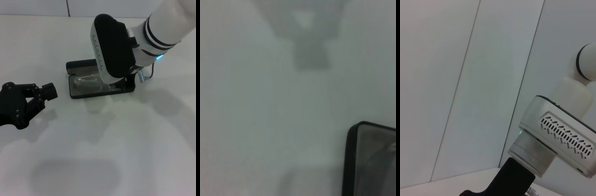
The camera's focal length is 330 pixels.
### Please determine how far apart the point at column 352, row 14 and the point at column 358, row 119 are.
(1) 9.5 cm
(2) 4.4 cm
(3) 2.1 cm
1

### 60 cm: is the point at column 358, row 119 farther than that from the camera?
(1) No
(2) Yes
1

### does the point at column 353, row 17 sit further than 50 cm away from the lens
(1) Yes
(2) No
2

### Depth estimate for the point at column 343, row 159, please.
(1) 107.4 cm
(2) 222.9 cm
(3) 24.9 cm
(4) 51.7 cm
3

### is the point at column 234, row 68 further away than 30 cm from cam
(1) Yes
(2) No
2

